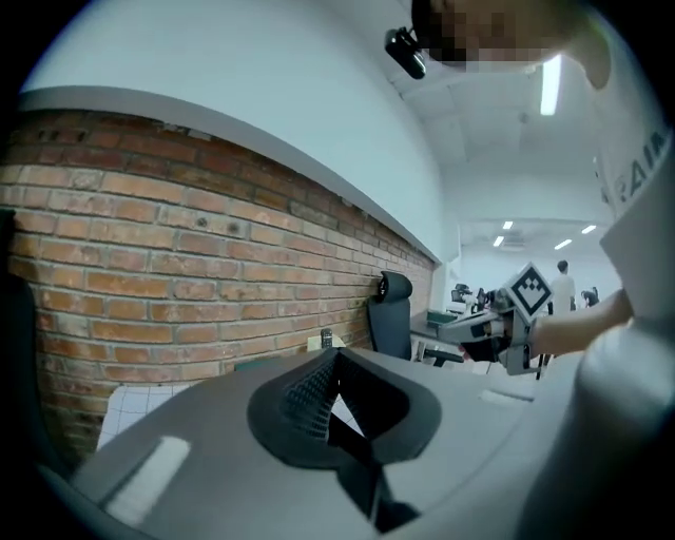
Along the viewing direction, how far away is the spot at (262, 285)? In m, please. 0.452 m
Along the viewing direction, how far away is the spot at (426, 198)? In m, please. 1.290 m
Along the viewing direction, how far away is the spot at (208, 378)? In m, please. 0.326 m
